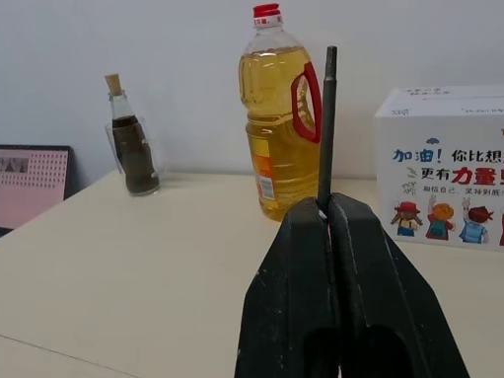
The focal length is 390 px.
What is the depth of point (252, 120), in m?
0.484
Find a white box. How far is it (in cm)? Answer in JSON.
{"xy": [468, 154], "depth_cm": 37.4}
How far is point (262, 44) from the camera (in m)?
0.457
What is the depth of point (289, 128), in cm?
47.9
